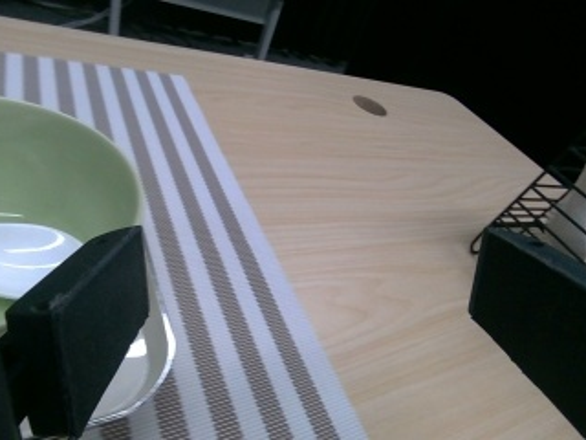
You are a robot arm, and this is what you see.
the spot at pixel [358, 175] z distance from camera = 38 cm
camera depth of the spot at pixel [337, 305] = 25 cm
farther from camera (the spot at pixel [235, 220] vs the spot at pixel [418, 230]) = the spot at pixel [418, 230]
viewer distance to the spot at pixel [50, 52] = 34 cm
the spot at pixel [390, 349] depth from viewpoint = 24 cm
